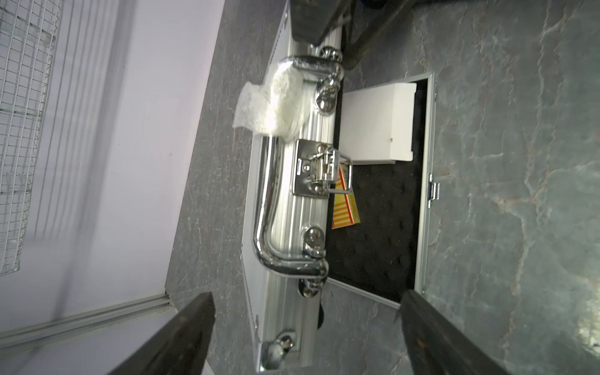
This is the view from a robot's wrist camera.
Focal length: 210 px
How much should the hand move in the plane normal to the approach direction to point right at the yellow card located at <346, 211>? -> right by 50 millimetres, down by 47 millimetres
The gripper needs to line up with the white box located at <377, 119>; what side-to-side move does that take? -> right by 69 millimetres
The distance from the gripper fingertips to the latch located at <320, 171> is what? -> about 58 millimetres
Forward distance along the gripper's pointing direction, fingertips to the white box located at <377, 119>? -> about 135 millimetres
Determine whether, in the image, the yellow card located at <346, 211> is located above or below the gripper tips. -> above
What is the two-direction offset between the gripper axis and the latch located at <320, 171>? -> right by 8 millimetres, up by 47 millimetres
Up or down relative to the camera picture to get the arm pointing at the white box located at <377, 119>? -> up
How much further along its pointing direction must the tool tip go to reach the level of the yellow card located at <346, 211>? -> about 141 millimetres
